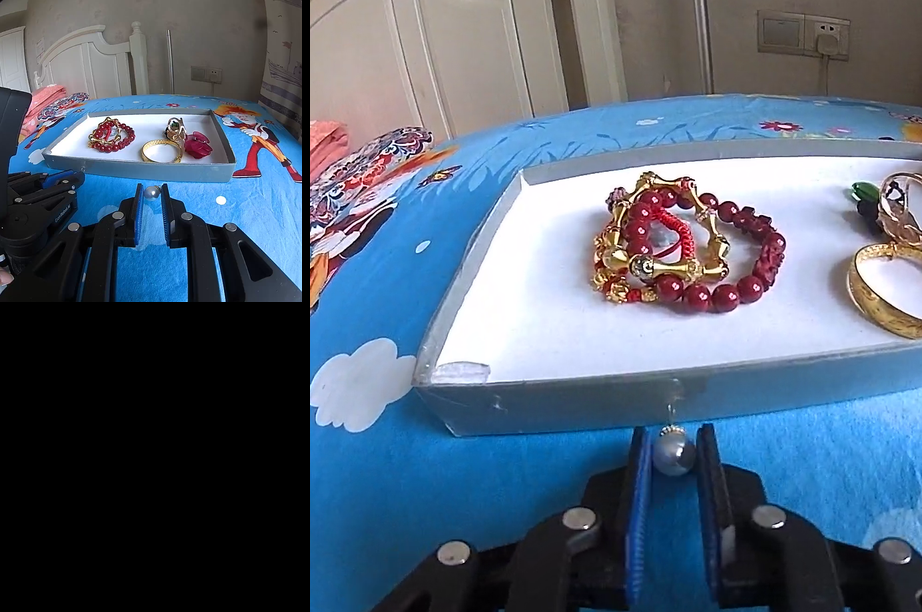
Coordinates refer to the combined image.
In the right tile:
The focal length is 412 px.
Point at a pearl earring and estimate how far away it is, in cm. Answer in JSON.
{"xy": [674, 454], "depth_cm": 12.0}
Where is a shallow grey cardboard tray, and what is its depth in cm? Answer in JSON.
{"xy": [554, 408], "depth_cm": 12.5}
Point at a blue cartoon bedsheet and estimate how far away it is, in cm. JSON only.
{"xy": [344, 502], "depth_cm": 11.9}
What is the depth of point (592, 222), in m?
0.222
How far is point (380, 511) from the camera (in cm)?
11.8
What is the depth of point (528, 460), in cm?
13.3
